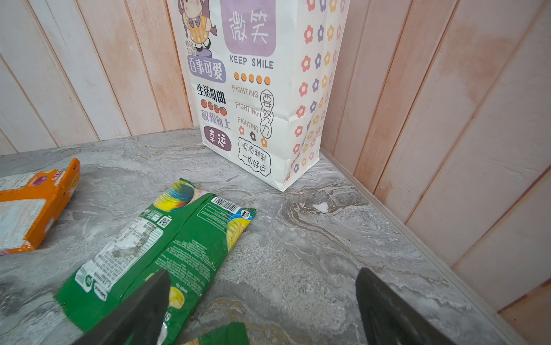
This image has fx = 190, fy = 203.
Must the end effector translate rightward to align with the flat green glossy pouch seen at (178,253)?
no

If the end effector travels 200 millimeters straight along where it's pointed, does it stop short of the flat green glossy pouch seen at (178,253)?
no

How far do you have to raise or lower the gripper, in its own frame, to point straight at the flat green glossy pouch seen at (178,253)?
down 69 millimeters

